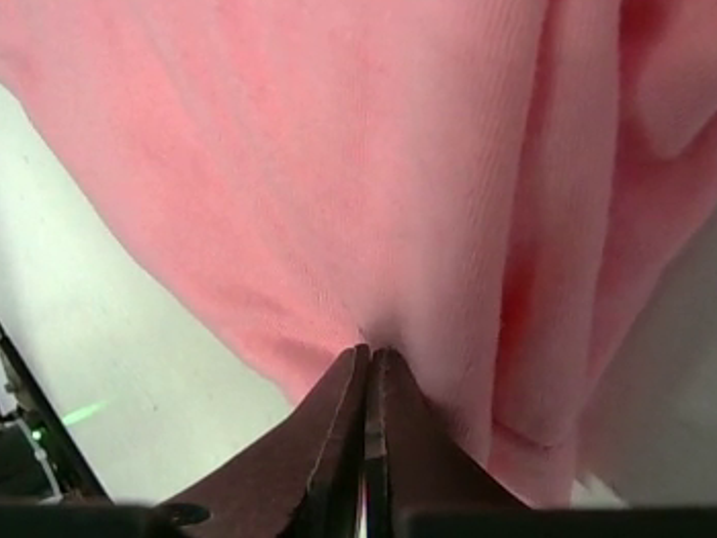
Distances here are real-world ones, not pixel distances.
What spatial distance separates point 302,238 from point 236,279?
37 mm

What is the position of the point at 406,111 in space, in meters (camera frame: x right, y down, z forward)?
(0.006, -0.021, 0.105)

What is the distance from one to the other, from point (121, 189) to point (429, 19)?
133 mm

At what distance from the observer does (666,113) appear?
0.086 meters

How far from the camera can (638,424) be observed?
0.391 feet

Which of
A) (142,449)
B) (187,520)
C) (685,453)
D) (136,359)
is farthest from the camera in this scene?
(142,449)

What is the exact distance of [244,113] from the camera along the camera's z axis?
0.151 m

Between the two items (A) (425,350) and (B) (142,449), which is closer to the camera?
(A) (425,350)

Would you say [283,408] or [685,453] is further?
[283,408]

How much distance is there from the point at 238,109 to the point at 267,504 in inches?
3.63

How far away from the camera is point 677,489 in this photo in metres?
0.118

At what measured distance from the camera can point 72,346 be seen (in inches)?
17.54

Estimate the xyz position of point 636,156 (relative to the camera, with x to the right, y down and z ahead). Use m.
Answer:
(0.033, -0.013, 0.093)

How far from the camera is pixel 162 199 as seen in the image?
19.6 centimetres

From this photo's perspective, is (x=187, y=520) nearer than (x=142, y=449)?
Yes

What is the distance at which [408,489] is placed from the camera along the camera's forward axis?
0.080 m

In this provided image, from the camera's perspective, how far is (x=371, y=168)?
120 mm

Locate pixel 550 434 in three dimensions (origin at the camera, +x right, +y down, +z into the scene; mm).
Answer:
(30, 26, 122)

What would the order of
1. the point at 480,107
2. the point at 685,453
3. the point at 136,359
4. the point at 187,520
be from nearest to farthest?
1. the point at 187,520
2. the point at 480,107
3. the point at 685,453
4. the point at 136,359

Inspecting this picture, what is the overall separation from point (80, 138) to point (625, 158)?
159 millimetres

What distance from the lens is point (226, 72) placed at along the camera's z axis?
0.149 metres

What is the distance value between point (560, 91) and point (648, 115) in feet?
0.033

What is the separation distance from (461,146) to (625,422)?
2.09 inches
